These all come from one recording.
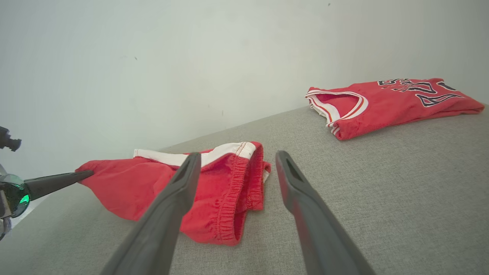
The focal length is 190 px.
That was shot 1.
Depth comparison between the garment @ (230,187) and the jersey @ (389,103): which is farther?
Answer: jersey
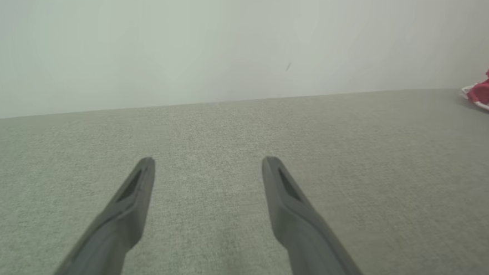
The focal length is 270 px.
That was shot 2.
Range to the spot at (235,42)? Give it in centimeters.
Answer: 49.1
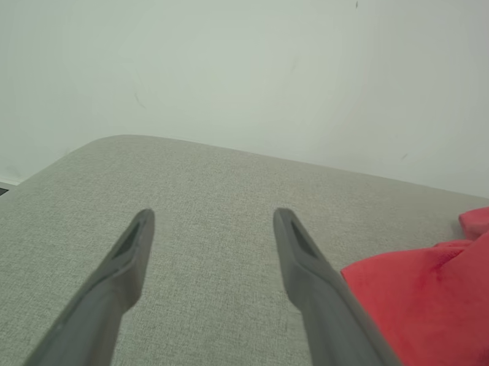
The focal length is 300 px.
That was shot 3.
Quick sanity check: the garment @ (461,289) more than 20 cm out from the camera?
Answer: yep
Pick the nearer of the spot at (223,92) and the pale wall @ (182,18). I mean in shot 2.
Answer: pale wall @ (182,18)
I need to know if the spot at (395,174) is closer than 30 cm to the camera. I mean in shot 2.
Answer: yep
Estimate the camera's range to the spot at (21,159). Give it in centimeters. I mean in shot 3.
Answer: 73.5
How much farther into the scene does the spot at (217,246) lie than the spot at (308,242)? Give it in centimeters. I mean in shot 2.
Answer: 7.6
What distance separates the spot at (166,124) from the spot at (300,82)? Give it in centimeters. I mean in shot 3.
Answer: 29.6
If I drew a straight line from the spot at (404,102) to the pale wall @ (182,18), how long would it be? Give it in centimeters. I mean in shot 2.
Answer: 35.1
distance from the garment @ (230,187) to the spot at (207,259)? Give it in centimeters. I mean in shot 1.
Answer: 7.9
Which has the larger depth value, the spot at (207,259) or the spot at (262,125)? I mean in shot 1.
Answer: spot at (262,125)
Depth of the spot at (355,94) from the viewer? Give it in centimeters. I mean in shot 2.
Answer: 41.8
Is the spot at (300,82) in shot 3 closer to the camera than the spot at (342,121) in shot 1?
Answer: nope
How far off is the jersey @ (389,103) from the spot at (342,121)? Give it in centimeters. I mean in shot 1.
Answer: 8.9
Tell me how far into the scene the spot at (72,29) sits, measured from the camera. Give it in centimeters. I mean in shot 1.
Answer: 52.3
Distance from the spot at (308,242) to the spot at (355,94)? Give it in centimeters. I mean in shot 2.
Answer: 37.6
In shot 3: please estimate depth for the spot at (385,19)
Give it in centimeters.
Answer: 56.7
